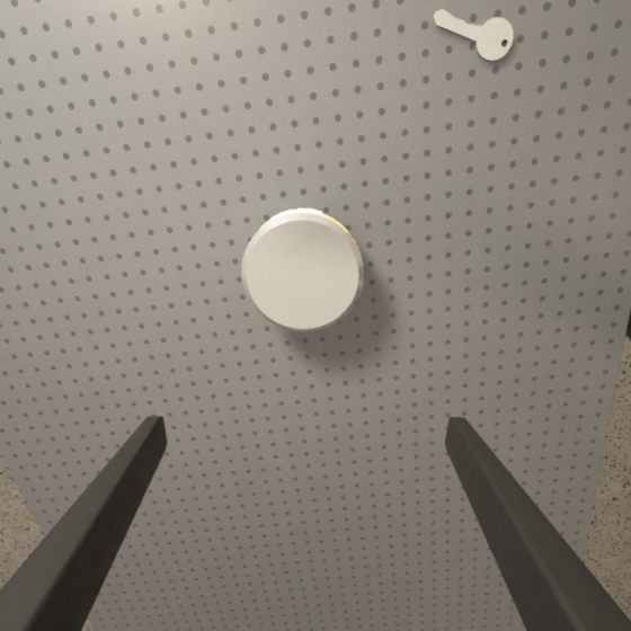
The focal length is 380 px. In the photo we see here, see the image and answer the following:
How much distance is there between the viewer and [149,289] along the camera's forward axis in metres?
0.303

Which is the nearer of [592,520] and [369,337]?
[369,337]

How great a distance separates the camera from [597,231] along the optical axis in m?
0.282

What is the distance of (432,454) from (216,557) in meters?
0.260

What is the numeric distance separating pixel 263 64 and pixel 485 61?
0.464 ft

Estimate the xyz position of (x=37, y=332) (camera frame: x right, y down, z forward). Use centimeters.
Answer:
(-23.2, 1.5, 31.9)

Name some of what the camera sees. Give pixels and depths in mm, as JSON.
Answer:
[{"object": "can", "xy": [302, 270], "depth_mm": 260}, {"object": "key", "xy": [479, 35], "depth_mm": 236}]

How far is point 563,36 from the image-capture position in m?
0.238

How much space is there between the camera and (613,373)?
12.82 inches

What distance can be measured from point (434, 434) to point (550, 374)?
0.111 metres

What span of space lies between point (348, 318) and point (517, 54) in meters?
0.207

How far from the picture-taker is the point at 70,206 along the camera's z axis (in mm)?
281

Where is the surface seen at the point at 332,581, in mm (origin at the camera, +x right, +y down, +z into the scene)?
(20, 299, 429)

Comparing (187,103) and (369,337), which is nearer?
(187,103)

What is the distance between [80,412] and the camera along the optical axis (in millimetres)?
349

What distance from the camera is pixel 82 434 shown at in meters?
0.358

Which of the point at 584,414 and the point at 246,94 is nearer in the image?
the point at 246,94

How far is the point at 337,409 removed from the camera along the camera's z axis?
1.126 feet
